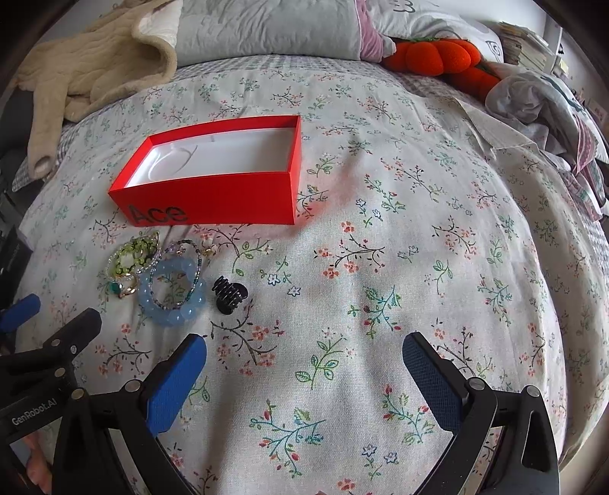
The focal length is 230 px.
> Depth estimate for the surface at (x=118, y=313), please. Use a full sentence.
The camera is separated from the surface at (x=118, y=313) by 156 mm.
> distance camera the surface at (x=321, y=140)
Use a full sentence.
The surface at (x=321, y=140) has a depth from the camera of 259 mm.
> Please tell me the depth of the surface at (x=318, y=438) as seen from the camera. Use a full sentence.
Seen from the camera, the surface at (x=318, y=438) lies at a depth of 117 mm.
> Camera distance of the surface at (x=398, y=423)? Use a full sentence.
From where the picture was taken, the surface at (x=398, y=423) is about 121 mm away.
> How far from the camera would you say the surface at (x=315, y=328) is? Use a full sentence.
In camera coordinates, the surface at (x=315, y=328) has a depth of 158 mm.
> What distance separates the surface at (x=118, y=313) from the surface at (x=315, y=328)? Use a full sentence.
The straight-line distance between the surface at (x=118, y=313) and the surface at (x=315, y=328) is 172 mm.
